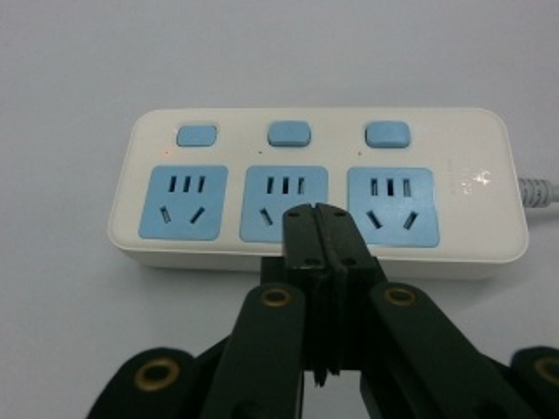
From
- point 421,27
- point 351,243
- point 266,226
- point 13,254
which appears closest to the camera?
point 351,243

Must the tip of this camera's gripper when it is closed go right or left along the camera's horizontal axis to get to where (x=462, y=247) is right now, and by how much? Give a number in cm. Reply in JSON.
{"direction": "right", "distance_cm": 5.7}

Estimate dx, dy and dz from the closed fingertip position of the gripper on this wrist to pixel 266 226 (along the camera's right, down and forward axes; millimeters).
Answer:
(-16, -1, 37)

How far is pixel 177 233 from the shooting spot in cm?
15.3

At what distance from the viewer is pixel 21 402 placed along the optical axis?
16.0 cm

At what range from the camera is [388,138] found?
0.157 metres

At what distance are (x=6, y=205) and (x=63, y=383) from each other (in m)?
0.102

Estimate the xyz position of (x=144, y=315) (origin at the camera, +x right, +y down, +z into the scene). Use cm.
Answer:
(-6.1, 4.7, 17.0)

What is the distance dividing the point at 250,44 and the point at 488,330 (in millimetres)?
199

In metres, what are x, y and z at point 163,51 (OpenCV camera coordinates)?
(-0.072, -0.099, 0.237)

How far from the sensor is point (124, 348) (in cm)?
16.5

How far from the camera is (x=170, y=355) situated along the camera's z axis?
0.060 metres

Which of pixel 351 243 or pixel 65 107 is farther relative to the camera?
pixel 65 107

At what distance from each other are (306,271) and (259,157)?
0.300 feet

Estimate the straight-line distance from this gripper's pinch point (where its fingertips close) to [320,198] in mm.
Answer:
41

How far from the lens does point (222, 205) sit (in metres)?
0.156

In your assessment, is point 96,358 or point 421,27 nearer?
point 96,358

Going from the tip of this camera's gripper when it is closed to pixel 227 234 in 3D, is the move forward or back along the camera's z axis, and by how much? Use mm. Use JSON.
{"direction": "forward", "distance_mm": 37}

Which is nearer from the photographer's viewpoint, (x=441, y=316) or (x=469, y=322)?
(x=441, y=316)

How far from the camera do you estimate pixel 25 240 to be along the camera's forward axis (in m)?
0.193

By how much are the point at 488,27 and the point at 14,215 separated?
0.284m

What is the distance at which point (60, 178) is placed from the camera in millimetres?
206

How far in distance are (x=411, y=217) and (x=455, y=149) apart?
0.036 metres

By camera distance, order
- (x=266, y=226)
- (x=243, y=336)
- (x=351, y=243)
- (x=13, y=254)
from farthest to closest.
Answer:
1. (x=13, y=254)
2. (x=266, y=226)
3. (x=351, y=243)
4. (x=243, y=336)

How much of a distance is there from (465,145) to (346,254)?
10.1cm

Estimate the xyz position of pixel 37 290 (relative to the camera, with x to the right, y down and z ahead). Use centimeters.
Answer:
(-11.5, 3.9, 18.1)

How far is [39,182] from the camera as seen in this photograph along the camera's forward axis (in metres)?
0.206
